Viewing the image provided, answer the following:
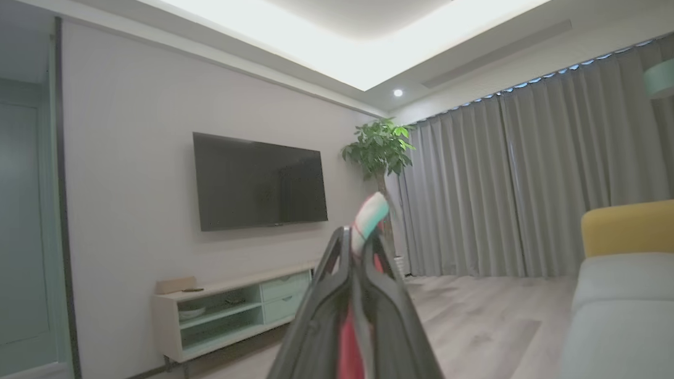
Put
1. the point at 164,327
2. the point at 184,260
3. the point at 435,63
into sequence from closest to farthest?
the point at 164,327
the point at 184,260
the point at 435,63

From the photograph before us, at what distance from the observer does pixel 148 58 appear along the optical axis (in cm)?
225.9

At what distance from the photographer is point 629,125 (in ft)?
8.486

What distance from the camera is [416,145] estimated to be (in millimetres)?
4078

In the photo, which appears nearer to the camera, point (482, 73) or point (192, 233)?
point (192, 233)

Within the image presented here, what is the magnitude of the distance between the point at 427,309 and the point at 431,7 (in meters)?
2.598

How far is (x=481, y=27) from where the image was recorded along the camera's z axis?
2.721m

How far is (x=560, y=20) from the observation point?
105.21 inches

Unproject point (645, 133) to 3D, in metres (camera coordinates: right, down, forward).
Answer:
(2.755, -0.510, 2.504)

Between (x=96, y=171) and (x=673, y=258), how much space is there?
338.4 cm

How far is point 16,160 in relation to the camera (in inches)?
100.81

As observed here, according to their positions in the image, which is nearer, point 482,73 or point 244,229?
point 244,229

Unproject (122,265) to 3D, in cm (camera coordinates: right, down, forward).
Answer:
(-131.8, 47.1, 188.8)

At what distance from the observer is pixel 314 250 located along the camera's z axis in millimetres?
2916

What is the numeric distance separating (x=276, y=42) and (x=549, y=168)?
9.635 ft

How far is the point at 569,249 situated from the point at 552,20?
2165 mm

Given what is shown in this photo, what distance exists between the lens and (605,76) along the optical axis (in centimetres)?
273.0

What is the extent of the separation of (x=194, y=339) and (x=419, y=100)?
141.40 inches

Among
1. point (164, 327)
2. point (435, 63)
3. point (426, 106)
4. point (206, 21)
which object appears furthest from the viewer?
point (426, 106)

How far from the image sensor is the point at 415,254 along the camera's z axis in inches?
158.68

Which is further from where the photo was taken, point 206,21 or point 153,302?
point 206,21

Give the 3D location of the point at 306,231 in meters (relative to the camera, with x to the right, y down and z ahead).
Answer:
(-0.291, 0.402, 2.908)

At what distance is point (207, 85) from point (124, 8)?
0.676 m
